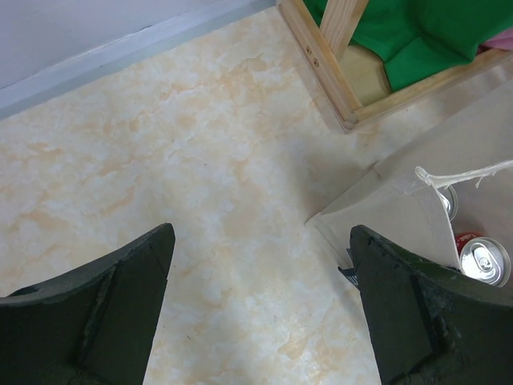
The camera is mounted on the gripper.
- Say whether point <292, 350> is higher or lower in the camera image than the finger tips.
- lower
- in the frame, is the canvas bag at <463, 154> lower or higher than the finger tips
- higher
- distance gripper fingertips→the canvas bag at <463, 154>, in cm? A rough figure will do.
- 18 centimetres
